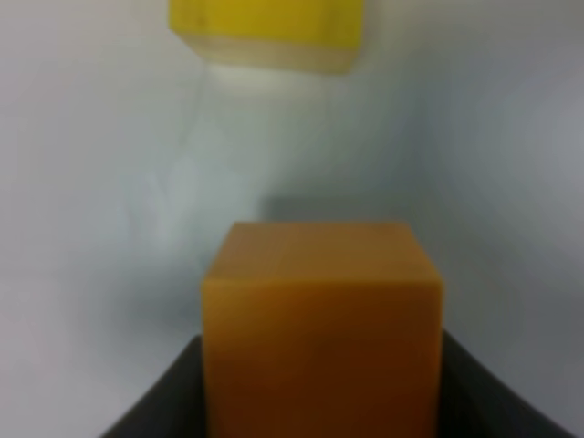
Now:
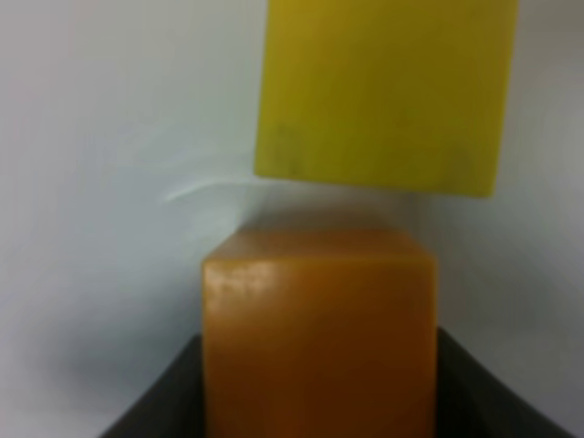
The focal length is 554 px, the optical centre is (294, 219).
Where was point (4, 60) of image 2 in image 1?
out of view
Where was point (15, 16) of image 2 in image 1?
out of view
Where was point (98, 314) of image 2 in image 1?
[62, 189]
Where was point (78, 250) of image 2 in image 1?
[44, 135]
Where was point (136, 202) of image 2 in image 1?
[92, 93]
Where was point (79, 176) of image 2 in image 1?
[45, 72]
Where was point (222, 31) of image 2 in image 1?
out of view
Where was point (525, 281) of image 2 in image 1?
[410, 156]
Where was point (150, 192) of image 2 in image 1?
[103, 85]
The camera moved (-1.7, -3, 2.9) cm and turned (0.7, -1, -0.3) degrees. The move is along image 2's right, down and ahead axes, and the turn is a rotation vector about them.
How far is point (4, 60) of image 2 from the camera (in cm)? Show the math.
In image 1: out of view, so can't triangulate
Depth by eye ≈ 13.0 cm
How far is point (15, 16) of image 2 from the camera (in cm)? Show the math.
In image 1: out of view, so can't triangulate
Depth by eye ≈ 12.9 cm
